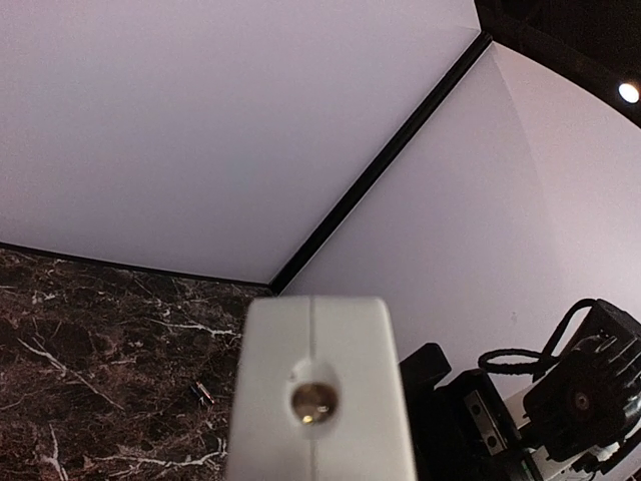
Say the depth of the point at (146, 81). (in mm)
421 millimetres
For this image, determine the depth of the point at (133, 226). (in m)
0.574 metres
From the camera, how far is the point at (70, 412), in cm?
30.4 centimetres
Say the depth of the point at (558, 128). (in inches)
25.0 inches
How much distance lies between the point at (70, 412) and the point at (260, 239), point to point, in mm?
586 millimetres
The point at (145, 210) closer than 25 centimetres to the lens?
No
